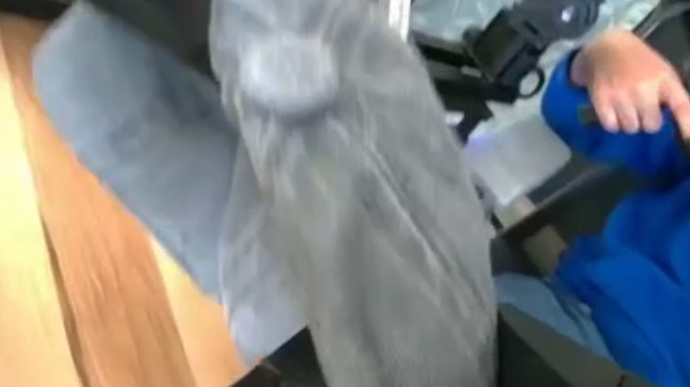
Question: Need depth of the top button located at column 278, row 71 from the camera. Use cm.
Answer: 9.3 cm

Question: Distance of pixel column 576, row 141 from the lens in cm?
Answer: 80.0 cm

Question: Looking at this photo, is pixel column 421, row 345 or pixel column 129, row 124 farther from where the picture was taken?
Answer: Pixel column 129, row 124

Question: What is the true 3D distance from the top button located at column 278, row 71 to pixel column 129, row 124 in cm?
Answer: 6.8 cm

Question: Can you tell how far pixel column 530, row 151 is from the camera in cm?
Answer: 71.6 cm

